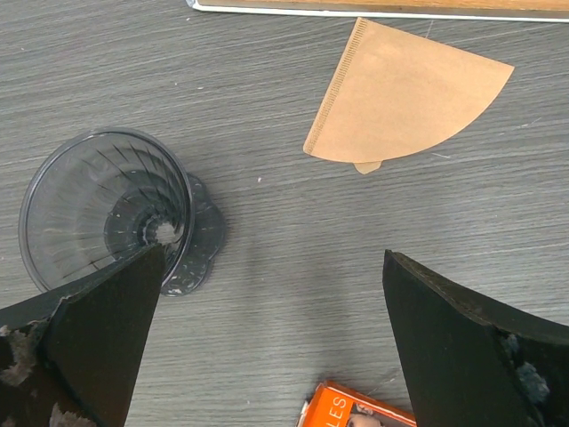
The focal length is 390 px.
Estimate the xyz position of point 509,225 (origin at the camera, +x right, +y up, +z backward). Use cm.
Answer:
(15.1, -0.8, -25.9)

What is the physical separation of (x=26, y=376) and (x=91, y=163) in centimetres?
18.9

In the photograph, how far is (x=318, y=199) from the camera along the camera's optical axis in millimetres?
279

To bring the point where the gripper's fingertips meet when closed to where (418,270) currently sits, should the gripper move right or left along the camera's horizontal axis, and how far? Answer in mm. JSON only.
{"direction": "right", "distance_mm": 46}

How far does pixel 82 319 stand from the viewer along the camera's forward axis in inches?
3.53

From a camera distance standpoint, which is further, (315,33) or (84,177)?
(315,33)

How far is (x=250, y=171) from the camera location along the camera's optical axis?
0.29 meters

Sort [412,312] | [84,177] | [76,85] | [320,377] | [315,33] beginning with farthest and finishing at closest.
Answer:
1. [76,85]
2. [315,33]
3. [320,377]
4. [84,177]
5. [412,312]

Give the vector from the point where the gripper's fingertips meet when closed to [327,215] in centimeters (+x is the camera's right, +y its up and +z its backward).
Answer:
(3.6, 1.6, -12.7)

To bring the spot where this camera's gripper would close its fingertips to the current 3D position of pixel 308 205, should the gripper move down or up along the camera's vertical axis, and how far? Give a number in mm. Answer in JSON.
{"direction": "up", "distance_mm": 23}

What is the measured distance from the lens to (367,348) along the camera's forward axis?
25.8cm

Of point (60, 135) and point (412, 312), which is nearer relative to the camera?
point (412, 312)

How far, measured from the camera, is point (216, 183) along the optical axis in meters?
0.29

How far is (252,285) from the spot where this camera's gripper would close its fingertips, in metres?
0.13

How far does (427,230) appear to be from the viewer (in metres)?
0.27

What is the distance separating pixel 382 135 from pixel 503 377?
0.740ft

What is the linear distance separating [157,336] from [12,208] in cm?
16.6

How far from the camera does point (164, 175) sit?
232mm

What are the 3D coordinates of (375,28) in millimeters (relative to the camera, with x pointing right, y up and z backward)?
(69, 141, -292)

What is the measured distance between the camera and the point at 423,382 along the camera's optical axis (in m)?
0.11

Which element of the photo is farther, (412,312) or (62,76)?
(62,76)

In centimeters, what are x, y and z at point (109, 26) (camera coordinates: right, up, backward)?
(-15.1, 16.2, -32.8)

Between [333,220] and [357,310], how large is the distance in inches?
2.55

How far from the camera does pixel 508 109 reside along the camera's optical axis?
0.888ft

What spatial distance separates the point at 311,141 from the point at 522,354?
23.4cm

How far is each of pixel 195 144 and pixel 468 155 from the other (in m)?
0.20

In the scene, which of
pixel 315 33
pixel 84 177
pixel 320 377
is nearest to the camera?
pixel 84 177
